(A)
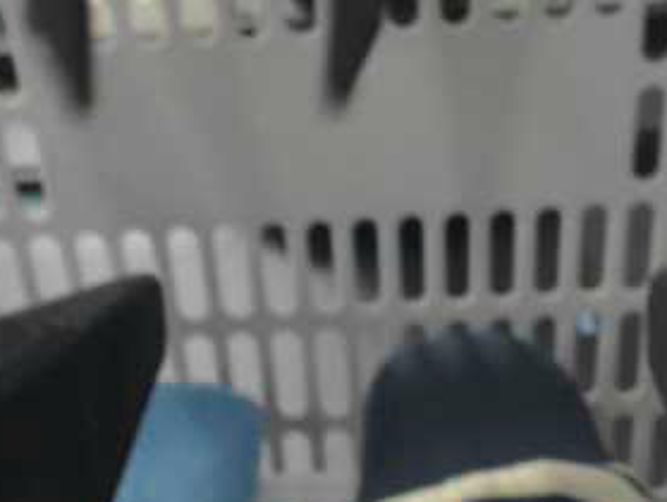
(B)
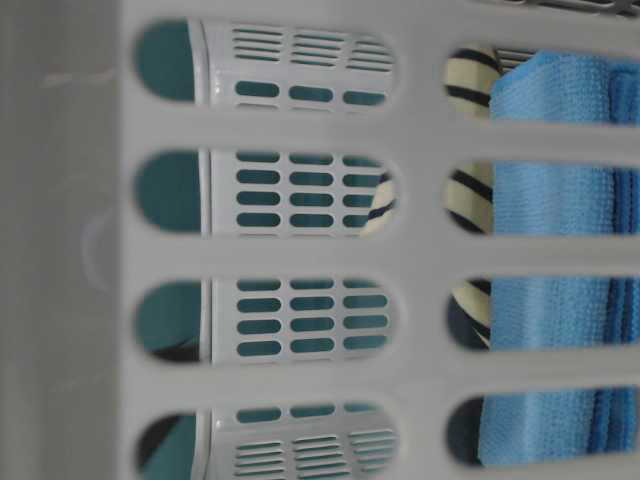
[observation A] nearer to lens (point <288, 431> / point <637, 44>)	Point <637, 44>.
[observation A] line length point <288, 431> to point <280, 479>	1.5 centimetres.
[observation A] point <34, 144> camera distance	43.1 centimetres.
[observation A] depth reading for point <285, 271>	45.9 centimetres.
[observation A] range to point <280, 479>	49.4 centimetres.
